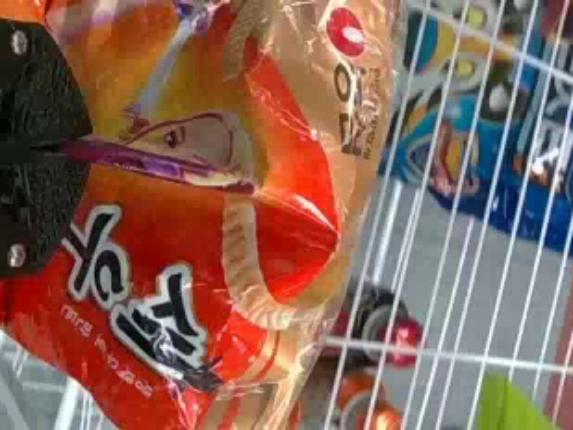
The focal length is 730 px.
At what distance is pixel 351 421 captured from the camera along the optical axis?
578 millimetres

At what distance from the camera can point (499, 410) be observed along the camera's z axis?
15.73 inches

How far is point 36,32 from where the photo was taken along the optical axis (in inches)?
5.94

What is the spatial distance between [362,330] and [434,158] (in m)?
0.15

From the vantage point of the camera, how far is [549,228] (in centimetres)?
47.1

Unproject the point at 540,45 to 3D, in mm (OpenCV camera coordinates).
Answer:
(173, -115, 479)

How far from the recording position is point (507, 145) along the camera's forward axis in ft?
1.59

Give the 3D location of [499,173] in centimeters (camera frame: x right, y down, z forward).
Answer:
(14.4, -2.8, 48.6)

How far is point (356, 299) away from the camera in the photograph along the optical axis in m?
0.57

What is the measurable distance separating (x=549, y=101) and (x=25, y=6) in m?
0.37

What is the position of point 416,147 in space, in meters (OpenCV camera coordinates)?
(0.096, -0.050, 0.532)

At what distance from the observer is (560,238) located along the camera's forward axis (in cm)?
46.9

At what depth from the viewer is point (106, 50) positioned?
202 mm

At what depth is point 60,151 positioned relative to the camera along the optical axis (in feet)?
0.54
